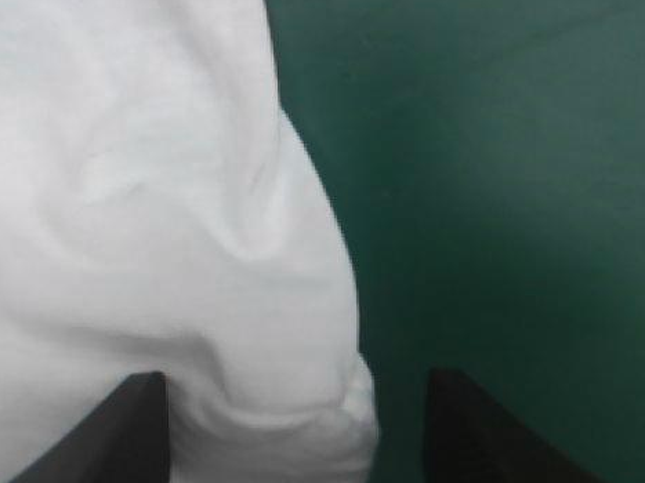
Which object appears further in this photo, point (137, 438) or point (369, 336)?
point (369, 336)

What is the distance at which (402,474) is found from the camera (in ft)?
0.48

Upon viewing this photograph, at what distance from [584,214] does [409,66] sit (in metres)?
0.04

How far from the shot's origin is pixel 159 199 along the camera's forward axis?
0.409 ft

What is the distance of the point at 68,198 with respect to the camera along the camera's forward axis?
12.6 centimetres

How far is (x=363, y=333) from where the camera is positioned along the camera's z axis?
5.44 inches

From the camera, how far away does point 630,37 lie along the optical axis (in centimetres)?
12.3

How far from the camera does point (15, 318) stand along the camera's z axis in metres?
0.13

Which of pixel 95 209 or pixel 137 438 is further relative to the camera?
pixel 95 209

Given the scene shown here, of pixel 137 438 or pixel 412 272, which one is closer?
pixel 137 438

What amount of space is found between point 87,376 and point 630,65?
114mm

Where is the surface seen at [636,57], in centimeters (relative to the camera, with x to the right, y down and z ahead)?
(5.4, -3.2, 12.3)

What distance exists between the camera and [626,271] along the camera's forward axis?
0.13m

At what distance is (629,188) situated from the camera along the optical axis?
0.13 m

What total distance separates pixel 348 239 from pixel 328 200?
0.01 meters

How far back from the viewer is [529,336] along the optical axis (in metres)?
0.14

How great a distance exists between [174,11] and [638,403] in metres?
0.12

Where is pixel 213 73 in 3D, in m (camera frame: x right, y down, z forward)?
(-0.020, -0.030, 0.122)

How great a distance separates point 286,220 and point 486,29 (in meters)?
0.05

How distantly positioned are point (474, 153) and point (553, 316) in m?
0.04

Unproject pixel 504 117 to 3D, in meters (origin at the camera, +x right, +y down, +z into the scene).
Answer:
(0.033, -0.023, 0.127)
